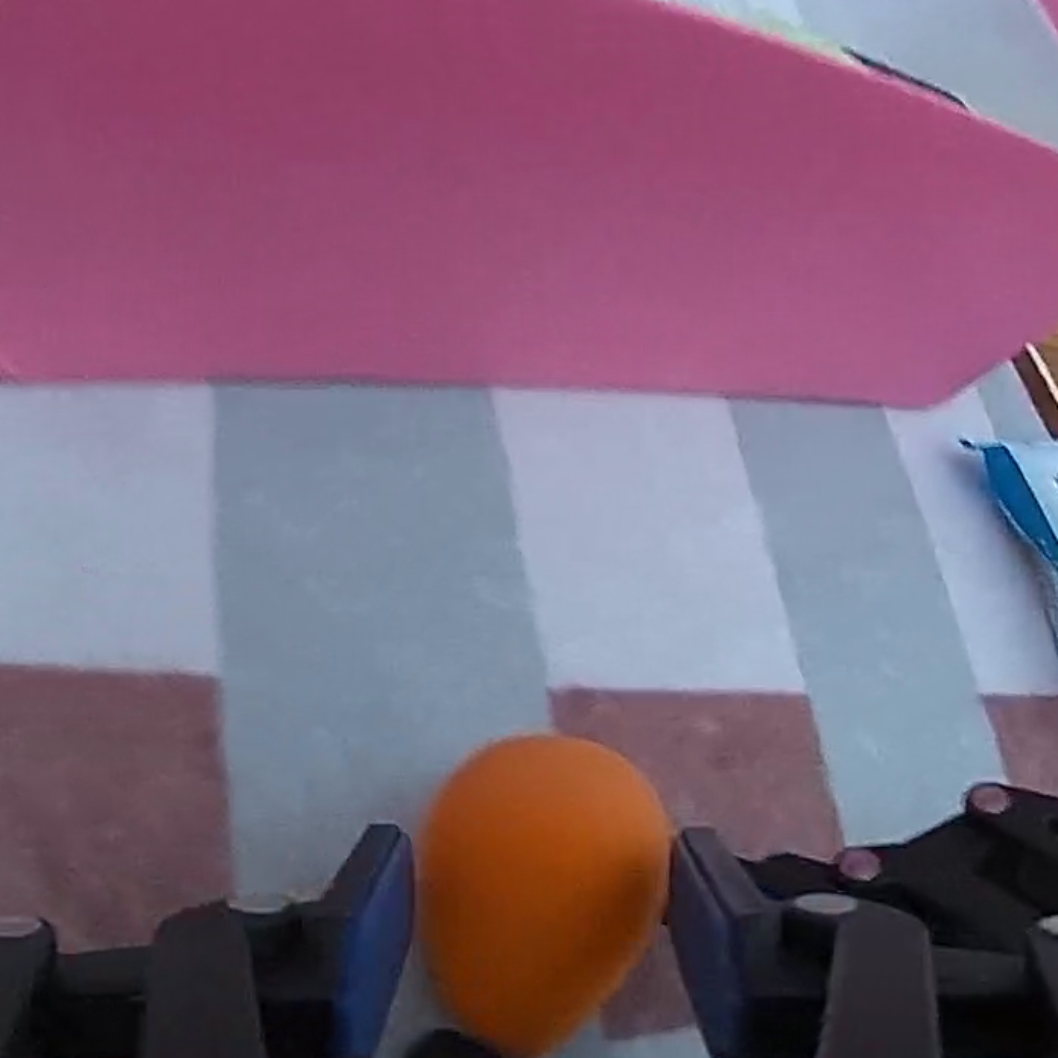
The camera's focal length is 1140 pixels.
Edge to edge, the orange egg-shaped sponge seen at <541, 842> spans four centimetres.
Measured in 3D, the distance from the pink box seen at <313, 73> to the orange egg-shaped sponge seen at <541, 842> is twelve centimetres.
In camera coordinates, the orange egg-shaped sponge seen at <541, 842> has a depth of sixteen centimetres.
